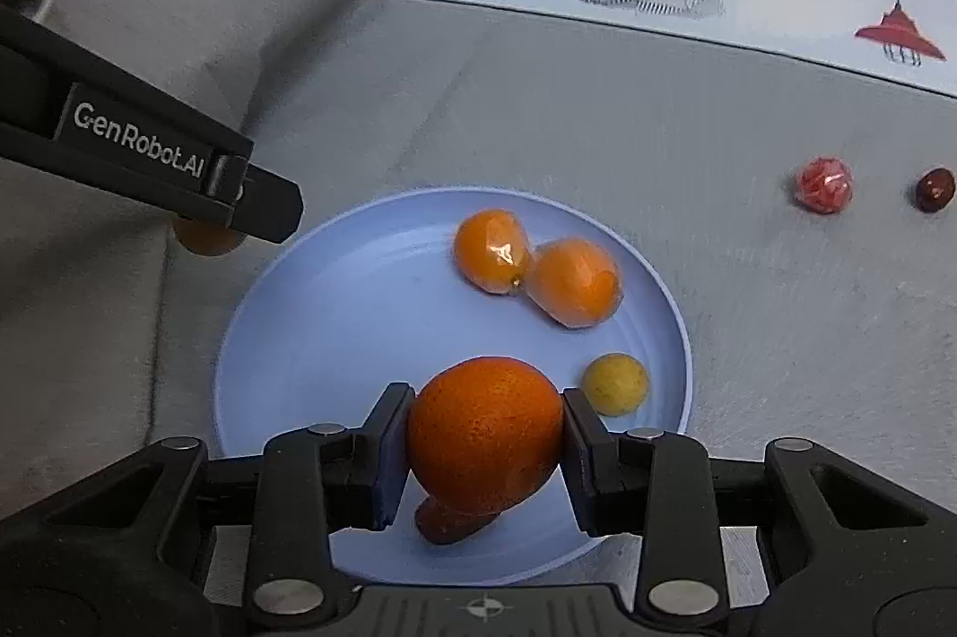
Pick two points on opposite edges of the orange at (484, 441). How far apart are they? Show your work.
Physical span ≈ 3.1 cm
Endpoints: (484, 357), (484, 514)
Span in pixels = 514 - 357 = 157 px
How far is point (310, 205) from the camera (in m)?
0.375
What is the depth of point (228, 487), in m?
0.087
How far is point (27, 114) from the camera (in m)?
0.080
